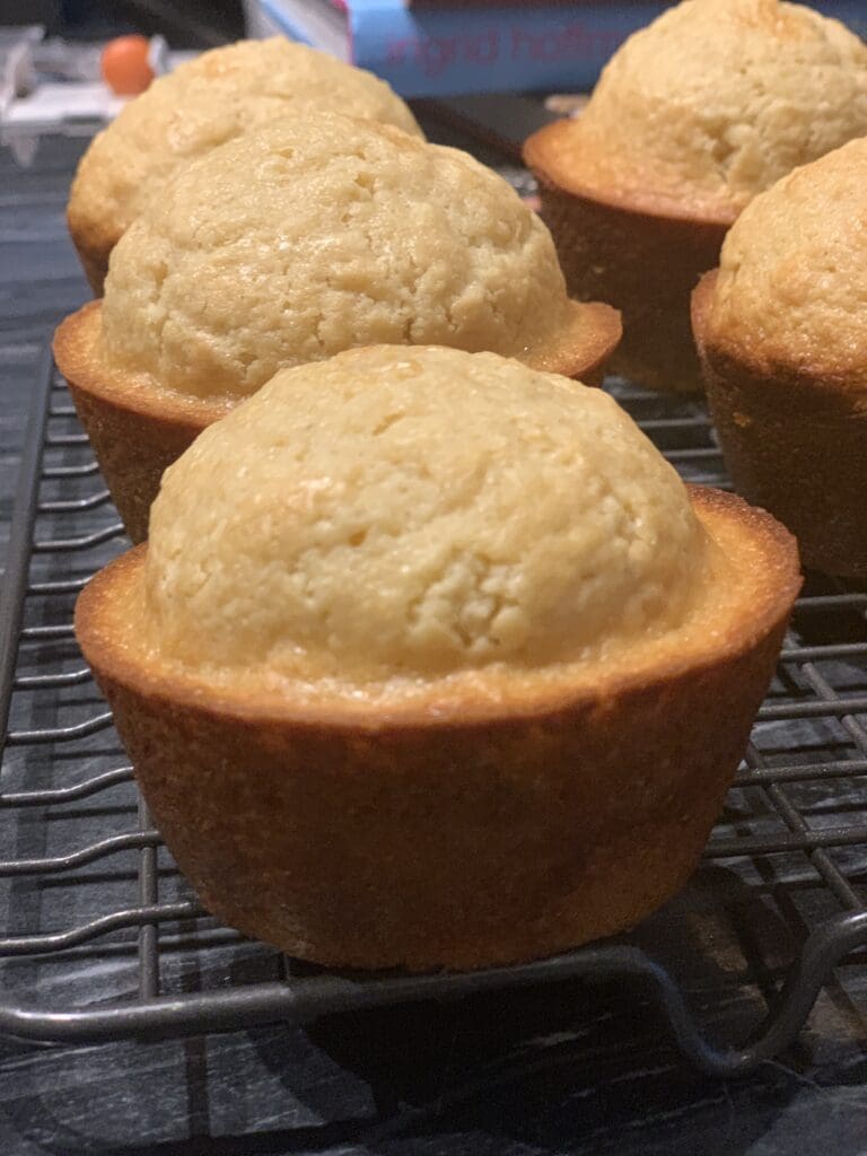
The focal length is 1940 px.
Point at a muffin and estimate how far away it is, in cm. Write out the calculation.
Location: (435, 659)
Endpoints: (94, 671), (776, 647)
Apparent size = sqrt((776 - 94)^2 + (671 - 647)^2) = 682 px
Real size ≈ 7.2 cm
Depth = focal length * real size / apparent size = 1940 * 7.2 / 682 = 20.5 cm
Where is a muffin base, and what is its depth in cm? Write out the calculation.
Location: (446, 785)
Endpoints: (157, 814), (741, 751)
Apparent size = sqrt((741 - 157)^2 + (814 - 751)^2) = 587 px
Real size ≈ 6.2 cm
Depth = focal length * real size / apparent size = 1940 * 6.2 / 587 = 20.5 cm
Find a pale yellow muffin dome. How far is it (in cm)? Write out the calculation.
Location: (419, 523)
Endpoints: (150, 536), (691, 509)
Apparent size = sqrt((691 - 150)^2 + (536 - 509)^2) = 542 px
Real size ≈ 5.7 cm
Depth = focal length * real size / apparent size = 1940 * 5.7 / 542 = 20.4 cm
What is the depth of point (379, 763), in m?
0.195
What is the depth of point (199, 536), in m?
0.210
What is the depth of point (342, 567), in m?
0.201
